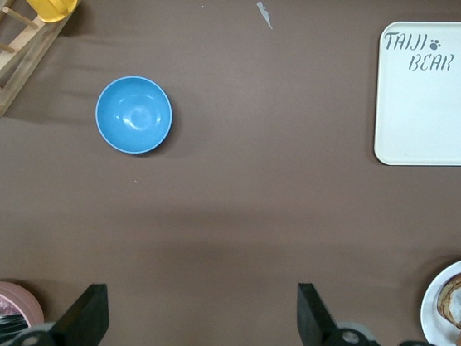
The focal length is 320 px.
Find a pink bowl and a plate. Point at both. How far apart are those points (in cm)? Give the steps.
Pink bowl: at (23, 301), depth: about 58.3 cm
Plate: at (432, 71), depth: about 60.3 cm
Offset in the image plane: about 87.4 cm
Depth offset = 60.3 - 58.3 = 2.0 cm
Straight-line distance = sqrt(offset in the image plane^2 + depth offset^2) = sqrt(87.4^2 + 2.0^2) = 87.4 cm
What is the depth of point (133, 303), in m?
0.65
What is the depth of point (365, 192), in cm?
62.8
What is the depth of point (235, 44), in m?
0.60
